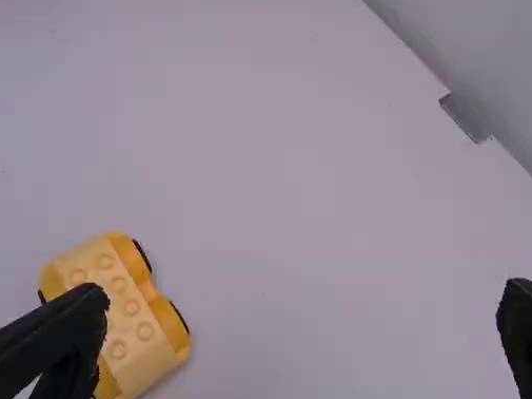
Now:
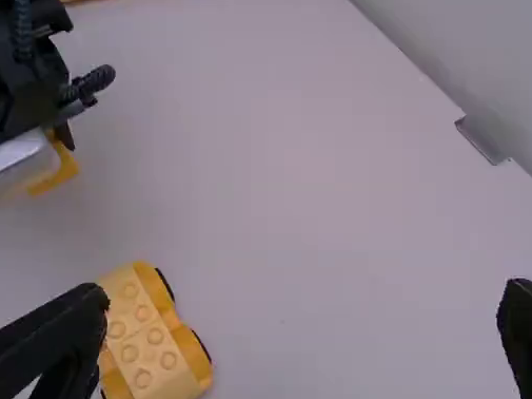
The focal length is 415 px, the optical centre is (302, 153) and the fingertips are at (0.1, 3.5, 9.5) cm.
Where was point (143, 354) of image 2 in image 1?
[119, 324]
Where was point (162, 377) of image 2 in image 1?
[139, 348]
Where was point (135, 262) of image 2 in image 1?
[111, 233]
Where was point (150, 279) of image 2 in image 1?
[127, 251]
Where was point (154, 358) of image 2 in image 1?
[130, 328]
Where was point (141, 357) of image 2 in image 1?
[117, 327]
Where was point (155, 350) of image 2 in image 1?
[131, 321]
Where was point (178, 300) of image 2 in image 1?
[157, 273]
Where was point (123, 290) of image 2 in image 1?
[99, 261]
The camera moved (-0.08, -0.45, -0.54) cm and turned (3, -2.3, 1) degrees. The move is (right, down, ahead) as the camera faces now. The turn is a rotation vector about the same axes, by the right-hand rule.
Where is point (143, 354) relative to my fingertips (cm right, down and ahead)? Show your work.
In image 1: (119, 324)
Lens distortion: small
With the camera's turn undone = (119, 324) rotated by (-3, 2.3, -1) degrees = (138, 350)
Parallax in x = 138 − 143 = -5 px, too small to triangulate
Depth by eye ≈ 23.5 cm
Right of the camera ≈ -9.1 cm
Down from the camera ≈ 11.5 cm
From the fingertips = (right, down, depth) − fingertips = (-9.1, 11.5, 23.5) − (0.1, 3.5, 9.5) = (-9.2, 8.0, 14.0) cm
Between the fingers? no
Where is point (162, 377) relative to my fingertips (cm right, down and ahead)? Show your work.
In image 1: (139, 348)
Lens distortion: small
With the camera's turn undone = (139, 348) rotated by (-3, 2.3, -1) degrees = (158, 375)
Parallax in x = 158 − 162 = -4 px, too small to triangulate
Depth by eye ≈ 23.2 cm
Right of the camera = (x − centre x) × depth ÷ focal length = (162 − 302) × 23.2 ÷ 415 = -7.8 cm
Down from the camera = (y − centre y) × depth ÷ focal length = (377 − 153) × 23.2 ÷ 415 = 12.5 cm
From the fingertips = (right, down, depth) − fingertips = (-7.8, 12.5, 23.2) − (0.1, 3.5, 9.5) = (-7.9, 9.0, 13.7) cm
Between the fingers? no
